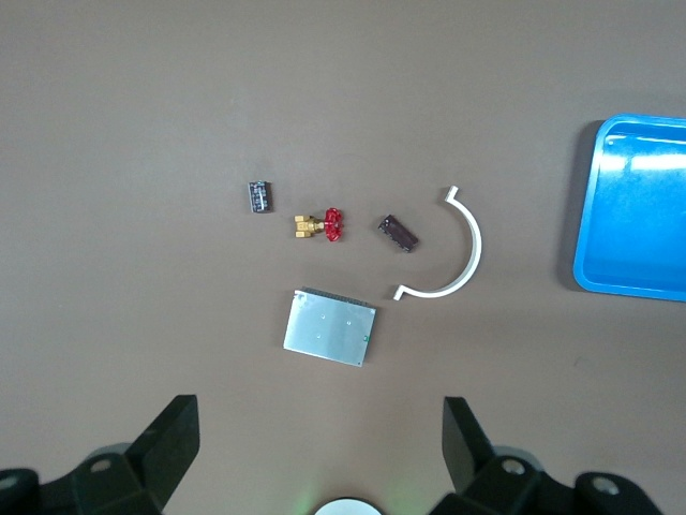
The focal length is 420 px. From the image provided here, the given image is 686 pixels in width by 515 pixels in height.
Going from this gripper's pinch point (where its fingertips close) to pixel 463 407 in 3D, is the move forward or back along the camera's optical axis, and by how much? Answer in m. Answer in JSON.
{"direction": "back", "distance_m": 0.023}

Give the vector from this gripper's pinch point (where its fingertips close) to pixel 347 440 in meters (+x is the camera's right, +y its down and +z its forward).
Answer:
(0.013, 0.248, 0.556)

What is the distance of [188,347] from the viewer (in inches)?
28.15

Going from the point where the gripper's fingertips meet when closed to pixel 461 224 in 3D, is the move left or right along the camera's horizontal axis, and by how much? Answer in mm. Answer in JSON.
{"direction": "right", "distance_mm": 193}

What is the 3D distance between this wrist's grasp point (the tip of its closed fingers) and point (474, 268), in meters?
0.530

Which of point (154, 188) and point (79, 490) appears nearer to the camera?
point (79, 490)

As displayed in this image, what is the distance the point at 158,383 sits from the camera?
727 millimetres

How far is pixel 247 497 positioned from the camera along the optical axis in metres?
0.747

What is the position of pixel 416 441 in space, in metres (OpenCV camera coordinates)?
(0.121, 0.309, 0.714)

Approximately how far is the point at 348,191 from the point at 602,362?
501 mm

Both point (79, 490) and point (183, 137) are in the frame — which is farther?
point (183, 137)

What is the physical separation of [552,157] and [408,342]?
0.370 metres

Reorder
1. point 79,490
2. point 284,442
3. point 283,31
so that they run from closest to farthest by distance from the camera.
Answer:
point 79,490, point 283,31, point 284,442

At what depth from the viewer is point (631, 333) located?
66.8 centimetres

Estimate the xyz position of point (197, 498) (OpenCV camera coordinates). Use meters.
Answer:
(-0.272, 0.432, 0.753)

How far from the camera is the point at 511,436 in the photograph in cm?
70.3

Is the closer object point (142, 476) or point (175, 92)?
point (142, 476)

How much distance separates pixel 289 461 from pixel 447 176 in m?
0.558

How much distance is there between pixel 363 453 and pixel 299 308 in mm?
287

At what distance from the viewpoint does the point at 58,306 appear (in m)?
0.719

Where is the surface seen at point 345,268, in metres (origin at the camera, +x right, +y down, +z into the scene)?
(-0.001, 0.011, 0.681)

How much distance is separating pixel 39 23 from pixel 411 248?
689 millimetres

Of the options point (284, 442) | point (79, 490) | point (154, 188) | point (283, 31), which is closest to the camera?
point (79, 490)

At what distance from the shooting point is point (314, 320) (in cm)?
66.0

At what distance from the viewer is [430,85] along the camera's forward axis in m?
0.636

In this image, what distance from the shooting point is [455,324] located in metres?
0.683

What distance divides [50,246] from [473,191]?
2.338 ft
